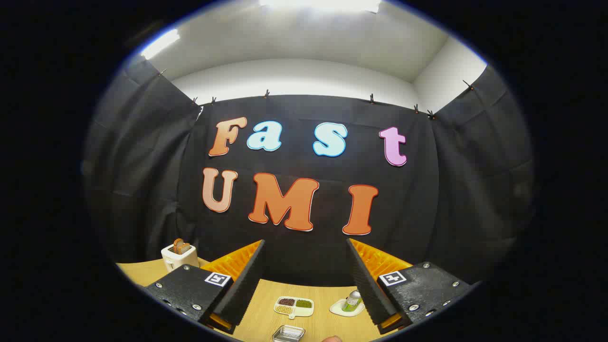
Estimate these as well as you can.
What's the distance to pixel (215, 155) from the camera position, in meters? about 0.864 m
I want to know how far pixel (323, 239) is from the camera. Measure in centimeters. about 70.6 cm
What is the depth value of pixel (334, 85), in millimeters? about 1231 mm
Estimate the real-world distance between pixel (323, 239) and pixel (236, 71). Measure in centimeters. about 209.0 cm
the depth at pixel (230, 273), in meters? about 0.082 m
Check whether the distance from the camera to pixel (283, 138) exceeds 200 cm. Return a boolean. false
